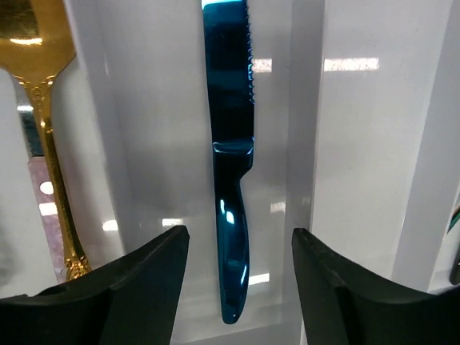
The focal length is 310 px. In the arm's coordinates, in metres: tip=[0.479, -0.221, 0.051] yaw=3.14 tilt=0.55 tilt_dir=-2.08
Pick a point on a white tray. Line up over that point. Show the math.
White tray: pixel (300, 120)
Spot straight below the gripper: (236, 222)
Offset right in the image ≈ 0.034 m
Offset up in the image ≈ 0.049 m
Image right, in the arm's axes = (cos(yaw), sin(yaw)) = (cos(3.14), sin(3.14)) = (-1.000, 0.002)
Image up, in the arm's axes = (-sin(yaw), cos(yaw)) = (-0.002, -1.000)
Move = offset right · image right + offset up · image up = 0.034 · (-1.000, 0.002) + 0.049 · (-0.002, -1.000) = (-0.034, -0.049) m
Goal = tip + move = (0.479, -0.221) + (-0.034, -0.049) = (0.445, -0.270) m
Length of the move = √((-0.034)² + (-0.049)²) = 0.060 m
Lined up before moving (within 0.02 m)? 0.060 ≥ 0.02, so no
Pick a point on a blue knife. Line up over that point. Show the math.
Blue knife: pixel (233, 200)
Spot straight below the gripper: (236, 222)
Offset right in the image ≈ -0.001 m
Offset up in the image ≈ 0.012 m
Image right, in the arm's axes = (cos(yaw), sin(yaw)) = (cos(3.14), sin(3.14)) = (-1.000, 0.002)
Image up, in the arm's axes = (-sin(yaw), cos(yaw)) = (-0.002, -1.000)
Move = offset right · image right + offset up · image up = -0.001 · (-1.000, 0.002) + 0.012 · (-0.002, -1.000) = (0.001, -0.012) m
Goal = tip + move = (0.479, -0.221) + (0.001, -0.012) = (0.480, -0.233) m
Length of the move = √(0.001² + (-0.012)²) = 0.012 m
Lined up before moving (within 0.02 m)? 0.012 < 0.02, so yes
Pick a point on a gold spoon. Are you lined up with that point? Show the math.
Gold spoon: pixel (46, 136)
Spot straight below the gripper: (236, 222)
Offset right in the image ≈ -0.075 m
Offset up in the image ≈ 0.049 m
Image right, in the arm's axes = (cos(yaw), sin(yaw)) = (cos(3.14), sin(3.14)) = (-1.000, 0.002)
Image up, in the arm's axes = (-sin(yaw), cos(yaw)) = (-0.002, -1.000)
Move = offset right · image right + offset up · image up = -0.075 · (-1.000, 0.002) + 0.049 · (-0.002, -1.000) = (0.075, -0.049) m
Goal = tip + move = (0.479, -0.221) + (0.075, -0.049) = (0.554, -0.270) m
Length of the move = √(0.075² + (-0.049)²) = 0.090 m
Lined up (within 0.02 m)? 0.090 ≥ 0.02, so no
